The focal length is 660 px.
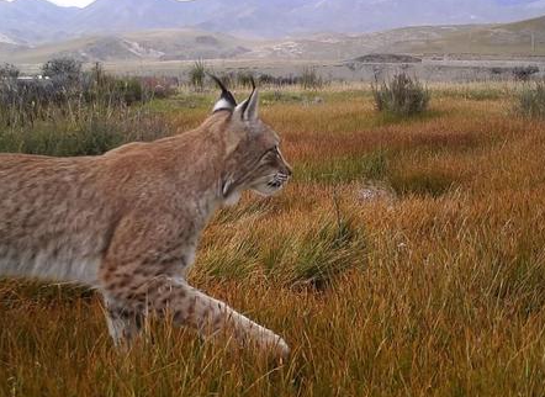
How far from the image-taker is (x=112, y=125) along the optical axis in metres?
10.3

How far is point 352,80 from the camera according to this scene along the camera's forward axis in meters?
45.4

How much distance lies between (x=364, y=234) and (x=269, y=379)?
3248 millimetres

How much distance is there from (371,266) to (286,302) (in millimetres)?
1110

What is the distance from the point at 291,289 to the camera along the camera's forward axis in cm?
512

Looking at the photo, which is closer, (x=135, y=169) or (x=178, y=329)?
(x=178, y=329)

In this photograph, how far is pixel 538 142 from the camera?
35.5ft

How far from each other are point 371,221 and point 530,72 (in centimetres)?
3919

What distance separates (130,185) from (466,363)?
2.48m

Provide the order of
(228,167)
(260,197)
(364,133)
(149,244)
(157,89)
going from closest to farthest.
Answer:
1. (149,244)
2. (228,167)
3. (260,197)
4. (364,133)
5. (157,89)

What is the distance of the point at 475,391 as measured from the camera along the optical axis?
2.79 m

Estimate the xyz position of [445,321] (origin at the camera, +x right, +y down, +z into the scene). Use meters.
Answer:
(0.99, 0.70, 3.77)

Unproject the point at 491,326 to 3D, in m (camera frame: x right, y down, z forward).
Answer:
(1.19, 0.69, 3.57)

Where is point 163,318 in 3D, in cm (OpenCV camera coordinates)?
(-63, 69, 381)

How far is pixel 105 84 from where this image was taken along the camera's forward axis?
59.1ft

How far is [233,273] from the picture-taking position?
5343 millimetres

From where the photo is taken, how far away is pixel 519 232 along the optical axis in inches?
220

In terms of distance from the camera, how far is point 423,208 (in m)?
6.96

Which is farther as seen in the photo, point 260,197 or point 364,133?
point 364,133

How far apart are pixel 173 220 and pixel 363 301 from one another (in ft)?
4.33

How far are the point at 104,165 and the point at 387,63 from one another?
7160 cm

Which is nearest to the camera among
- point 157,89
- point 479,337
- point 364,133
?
point 479,337

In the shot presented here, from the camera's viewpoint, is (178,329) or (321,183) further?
(321,183)
